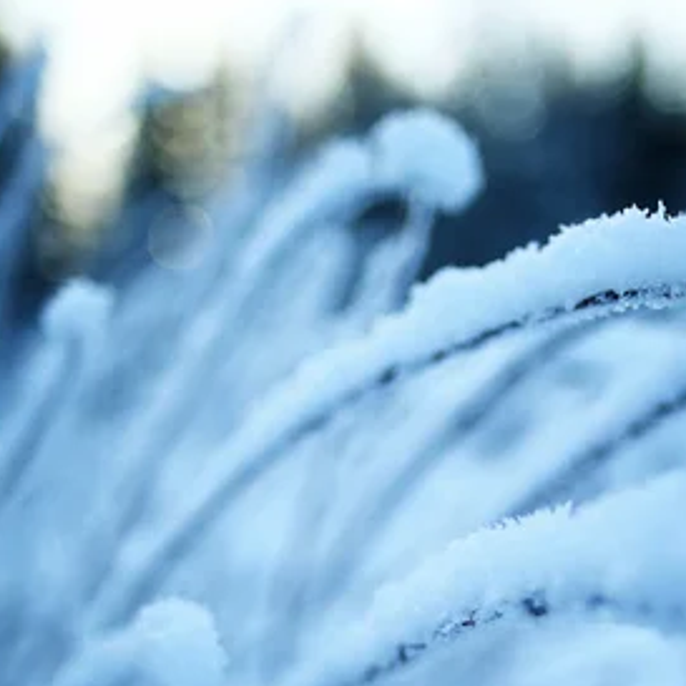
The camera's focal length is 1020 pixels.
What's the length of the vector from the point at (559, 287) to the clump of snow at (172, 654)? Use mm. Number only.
87
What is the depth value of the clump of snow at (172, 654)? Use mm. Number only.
172
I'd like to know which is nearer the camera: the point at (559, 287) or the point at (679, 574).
point at (679, 574)
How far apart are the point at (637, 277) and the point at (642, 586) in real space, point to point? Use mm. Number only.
46
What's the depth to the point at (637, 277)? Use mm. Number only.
148
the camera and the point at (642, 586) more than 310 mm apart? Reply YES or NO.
NO
